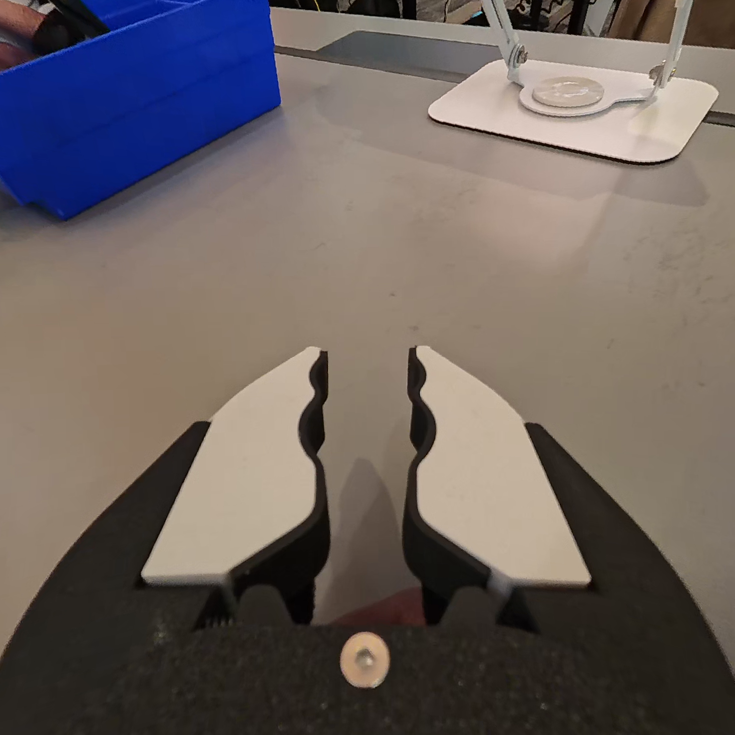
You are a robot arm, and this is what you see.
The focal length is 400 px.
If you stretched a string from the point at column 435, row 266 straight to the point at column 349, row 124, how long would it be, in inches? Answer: That's roughly 9.5 inches.
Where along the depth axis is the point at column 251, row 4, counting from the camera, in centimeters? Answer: Somewhere near 38.6 centimeters.
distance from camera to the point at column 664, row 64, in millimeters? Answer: 339 millimeters, roughly.
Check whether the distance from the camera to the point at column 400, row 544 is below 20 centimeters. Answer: Yes
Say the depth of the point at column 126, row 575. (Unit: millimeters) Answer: About 61 millimeters from the camera.
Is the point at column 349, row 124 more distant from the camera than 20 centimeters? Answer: Yes
